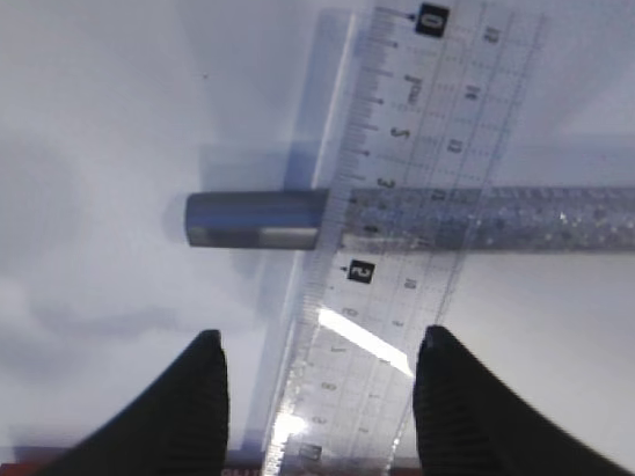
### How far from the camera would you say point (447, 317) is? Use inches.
5.5 inches

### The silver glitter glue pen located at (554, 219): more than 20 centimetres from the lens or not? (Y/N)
N

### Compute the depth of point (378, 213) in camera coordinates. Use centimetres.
11.2 centimetres

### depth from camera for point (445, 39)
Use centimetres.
9.8 centimetres

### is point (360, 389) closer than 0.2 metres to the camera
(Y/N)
Y

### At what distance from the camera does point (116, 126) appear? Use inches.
4.9 inches

